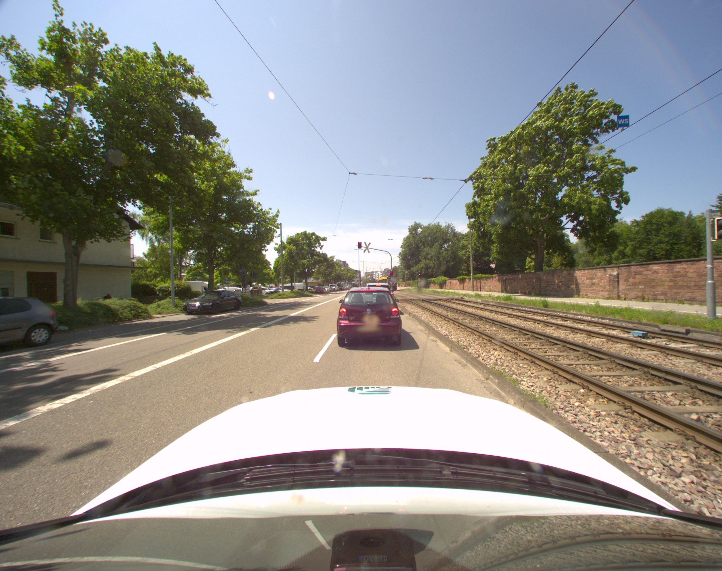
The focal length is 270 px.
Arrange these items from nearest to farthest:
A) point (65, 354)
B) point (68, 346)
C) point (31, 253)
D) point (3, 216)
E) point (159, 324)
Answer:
point (65, 354) < point (68, 346) < point (159, 324) < point (3, 216) < point (31, 253)

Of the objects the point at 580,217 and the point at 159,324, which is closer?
the point at 159,324

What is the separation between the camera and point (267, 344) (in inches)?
275

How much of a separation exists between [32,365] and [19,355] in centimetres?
210

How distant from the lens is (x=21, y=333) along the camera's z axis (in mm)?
7542

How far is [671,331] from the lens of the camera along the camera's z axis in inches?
300

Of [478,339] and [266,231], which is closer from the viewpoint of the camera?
[478,339]

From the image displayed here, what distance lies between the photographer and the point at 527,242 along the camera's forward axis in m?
25.4

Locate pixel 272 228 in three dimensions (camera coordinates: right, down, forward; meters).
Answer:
(-8.59, -5.00, 24.70)

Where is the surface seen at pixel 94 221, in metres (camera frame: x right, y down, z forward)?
(-11.47, -2.60, 11.39)

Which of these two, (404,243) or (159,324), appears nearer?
(159,324)

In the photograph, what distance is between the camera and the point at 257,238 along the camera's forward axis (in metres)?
22.6

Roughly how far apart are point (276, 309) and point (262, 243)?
8208 mm

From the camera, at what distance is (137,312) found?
553 inches

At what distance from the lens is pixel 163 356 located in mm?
5881

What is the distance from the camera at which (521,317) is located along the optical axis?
11365 millimetres

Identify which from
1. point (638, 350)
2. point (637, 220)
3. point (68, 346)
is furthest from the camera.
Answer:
point (637, 220)

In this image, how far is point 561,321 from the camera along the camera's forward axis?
416 inches

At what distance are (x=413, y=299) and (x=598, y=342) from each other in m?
18.6

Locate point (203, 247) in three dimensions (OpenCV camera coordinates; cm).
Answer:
(-1360, -302, 2257)

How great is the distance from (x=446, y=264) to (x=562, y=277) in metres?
46.3

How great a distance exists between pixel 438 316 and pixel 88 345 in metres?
12.3

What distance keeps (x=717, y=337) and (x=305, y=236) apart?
5081 centimetres
